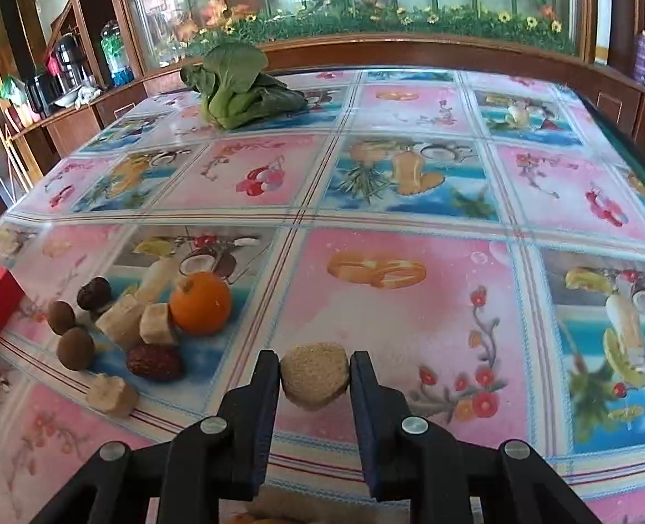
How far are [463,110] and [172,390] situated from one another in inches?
15.00

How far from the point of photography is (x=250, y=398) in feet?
0.288

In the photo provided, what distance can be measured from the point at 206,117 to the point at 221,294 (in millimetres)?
284

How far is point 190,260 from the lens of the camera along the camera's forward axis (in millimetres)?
208

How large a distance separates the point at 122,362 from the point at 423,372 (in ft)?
0.502

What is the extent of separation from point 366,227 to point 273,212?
6.6 centimetres

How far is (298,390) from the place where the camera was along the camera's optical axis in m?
0.108

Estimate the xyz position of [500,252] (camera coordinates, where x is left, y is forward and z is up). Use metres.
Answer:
(-0.105, 0.182, 0.006)

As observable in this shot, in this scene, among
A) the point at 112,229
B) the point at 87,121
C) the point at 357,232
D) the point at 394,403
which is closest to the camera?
the point at 394,403

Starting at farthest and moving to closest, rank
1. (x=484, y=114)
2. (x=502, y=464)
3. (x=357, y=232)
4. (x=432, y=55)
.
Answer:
(x=432, y=55) → (x=484, y=114) → (x=357, y=232) → (x=502, y=464)

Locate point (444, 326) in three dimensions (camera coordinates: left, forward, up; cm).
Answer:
(-5.8, 15.3, -3.0)

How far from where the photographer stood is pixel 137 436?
0.126 m

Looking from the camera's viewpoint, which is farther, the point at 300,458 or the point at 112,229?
the point at 112,229

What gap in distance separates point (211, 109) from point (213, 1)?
103.7cm

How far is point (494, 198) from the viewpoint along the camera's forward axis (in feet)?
0.723

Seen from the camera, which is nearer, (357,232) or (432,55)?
(357,232)

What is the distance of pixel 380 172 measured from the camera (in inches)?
10.10

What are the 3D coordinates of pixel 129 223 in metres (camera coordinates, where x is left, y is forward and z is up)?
(0.161, 0.253, 0.033)

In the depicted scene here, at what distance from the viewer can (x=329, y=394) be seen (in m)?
0.107

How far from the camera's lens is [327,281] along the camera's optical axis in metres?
0.182

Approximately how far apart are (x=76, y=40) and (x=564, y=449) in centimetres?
206.5

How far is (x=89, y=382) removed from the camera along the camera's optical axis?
0.486ft
